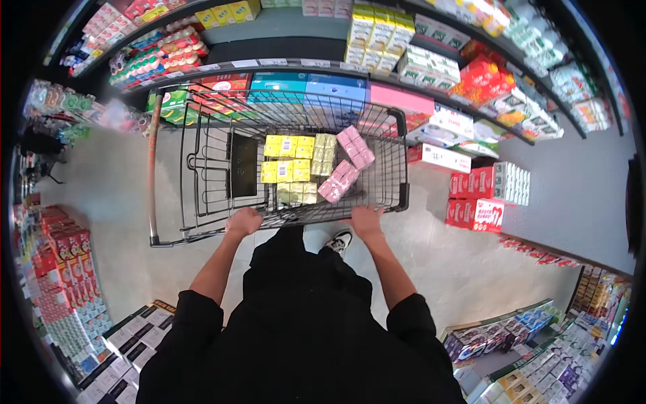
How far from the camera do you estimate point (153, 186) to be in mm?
403

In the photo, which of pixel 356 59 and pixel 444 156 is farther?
pixel 444 156

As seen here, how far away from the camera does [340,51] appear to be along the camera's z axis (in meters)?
0.518

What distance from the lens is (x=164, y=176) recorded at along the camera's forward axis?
1.088 m

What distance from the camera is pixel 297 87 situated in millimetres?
798

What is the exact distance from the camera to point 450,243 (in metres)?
1.269

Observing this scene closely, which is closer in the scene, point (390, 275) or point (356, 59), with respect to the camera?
point (390, 275)

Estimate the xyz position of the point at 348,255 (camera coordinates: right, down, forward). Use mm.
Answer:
(140, 300, 1223)

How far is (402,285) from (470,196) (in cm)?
95.9

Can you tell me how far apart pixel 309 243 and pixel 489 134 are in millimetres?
1191

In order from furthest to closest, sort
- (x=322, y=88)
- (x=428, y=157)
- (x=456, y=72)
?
1. (x=428, y=157)
2. (x=322, y=88)
3. (x=456, y=72)

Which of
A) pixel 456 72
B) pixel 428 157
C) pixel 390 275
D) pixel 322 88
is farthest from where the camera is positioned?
pixel 428 157

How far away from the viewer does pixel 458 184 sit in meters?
1.129

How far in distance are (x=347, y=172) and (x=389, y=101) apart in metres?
0.326

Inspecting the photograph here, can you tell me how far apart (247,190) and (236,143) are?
175mm

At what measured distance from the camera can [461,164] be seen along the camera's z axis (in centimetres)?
99.1

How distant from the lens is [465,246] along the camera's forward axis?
128.1 cm

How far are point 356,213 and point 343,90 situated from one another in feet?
1.924

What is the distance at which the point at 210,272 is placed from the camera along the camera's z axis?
0.335 m

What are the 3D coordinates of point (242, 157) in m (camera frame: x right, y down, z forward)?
(-0.292, -0.169, 0.680)

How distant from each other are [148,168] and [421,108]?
93.2cm

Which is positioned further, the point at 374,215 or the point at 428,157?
the point at 428,157

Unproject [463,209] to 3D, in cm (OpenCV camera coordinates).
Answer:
(84.0, 2.5, 106.1)
